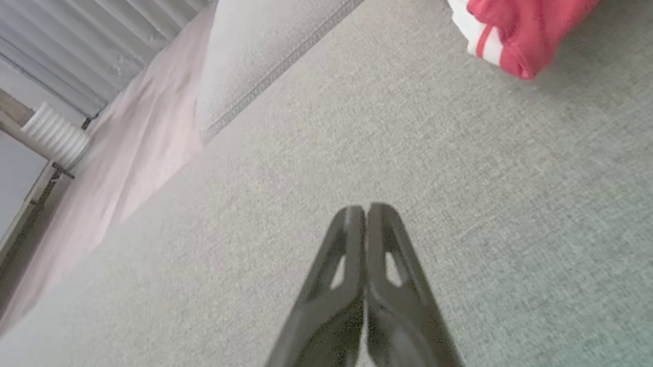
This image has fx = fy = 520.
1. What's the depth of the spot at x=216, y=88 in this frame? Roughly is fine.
about 68 centimetres
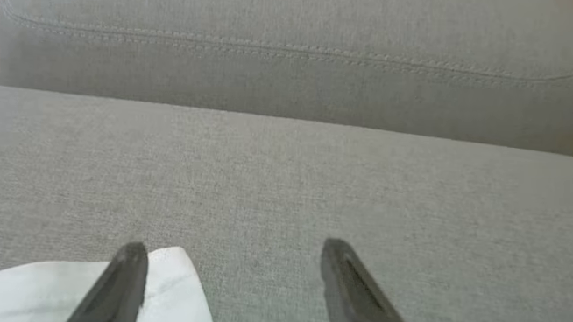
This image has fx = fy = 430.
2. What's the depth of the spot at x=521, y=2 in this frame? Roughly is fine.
about 41 centimetres
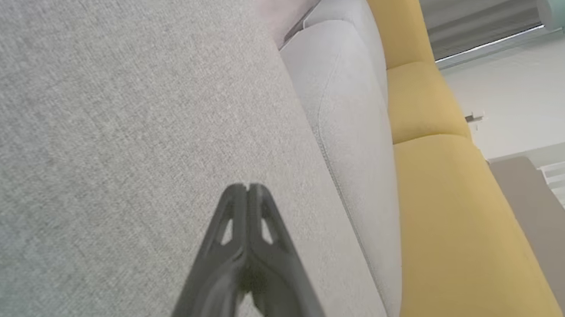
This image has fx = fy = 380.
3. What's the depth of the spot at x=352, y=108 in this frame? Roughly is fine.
about 85 centimetres
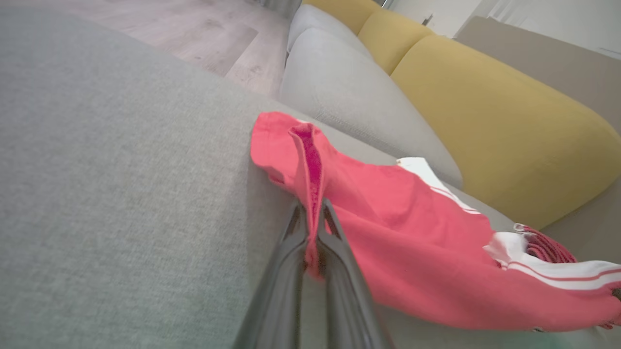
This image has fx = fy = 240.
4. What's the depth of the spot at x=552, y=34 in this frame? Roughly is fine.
about 122 centimetres
